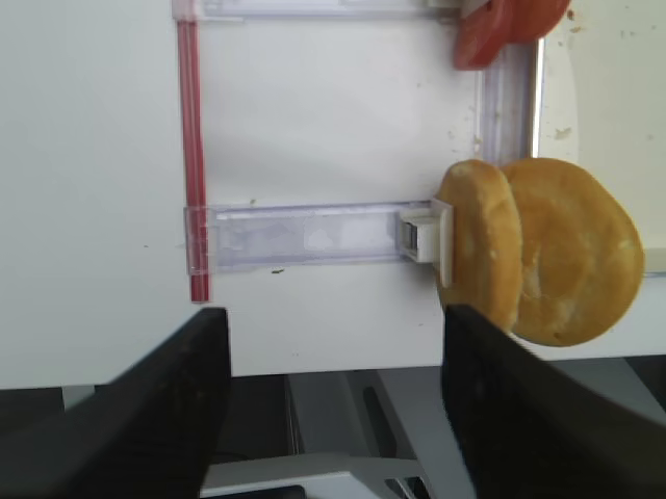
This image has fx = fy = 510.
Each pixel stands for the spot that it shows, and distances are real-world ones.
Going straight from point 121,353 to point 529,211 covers 23.8 cm.
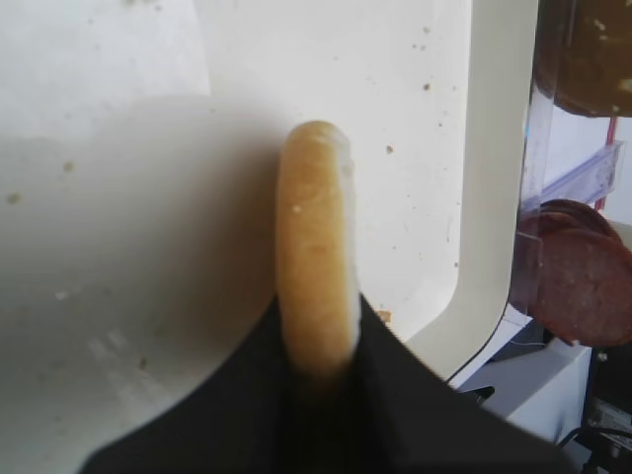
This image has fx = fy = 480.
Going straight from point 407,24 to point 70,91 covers 11.6 cm.
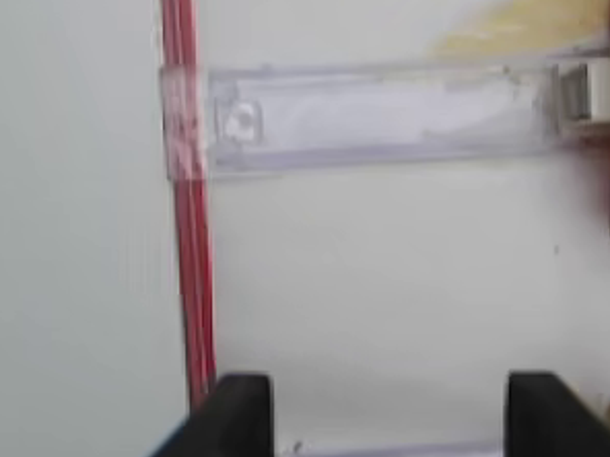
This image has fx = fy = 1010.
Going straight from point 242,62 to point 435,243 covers 9.1 cm.
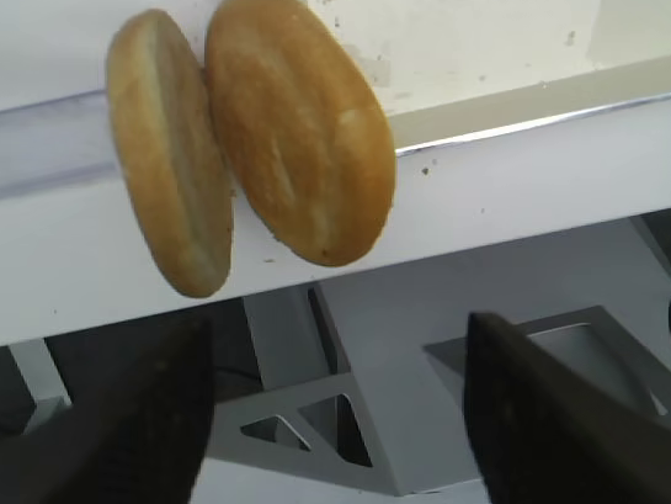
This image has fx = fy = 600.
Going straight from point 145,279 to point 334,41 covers 15.5 cm.
